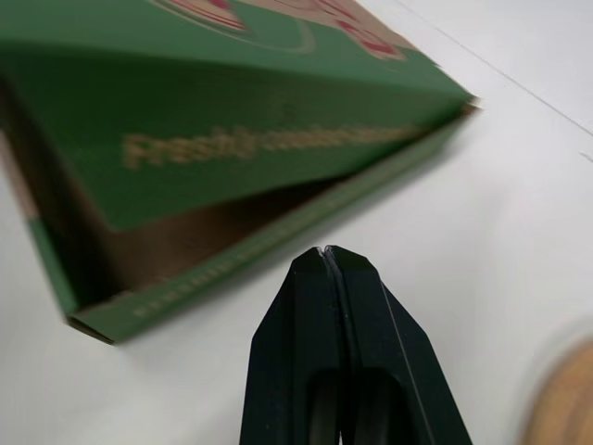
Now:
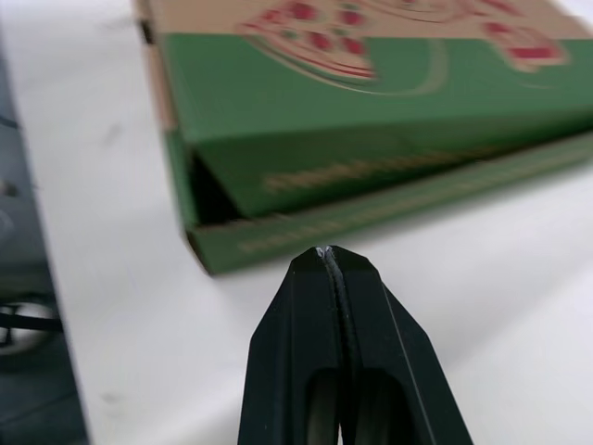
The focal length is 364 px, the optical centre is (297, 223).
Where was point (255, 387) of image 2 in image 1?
on the gripper
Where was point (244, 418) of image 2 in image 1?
on the gripper
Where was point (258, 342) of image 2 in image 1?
on the gripper
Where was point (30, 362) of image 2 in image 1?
out of view
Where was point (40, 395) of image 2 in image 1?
out of view
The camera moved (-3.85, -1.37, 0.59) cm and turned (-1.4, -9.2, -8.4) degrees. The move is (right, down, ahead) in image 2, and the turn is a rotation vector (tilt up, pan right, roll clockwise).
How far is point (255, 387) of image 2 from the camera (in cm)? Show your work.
Same point in image 1: it moves with the camera, so can't triangulate
Depth ≈ 5.9 cm
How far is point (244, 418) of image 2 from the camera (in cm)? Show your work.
Same point in image 1: it moves with the camera, so can't triangulate
Depth ≈ 5.6 cm
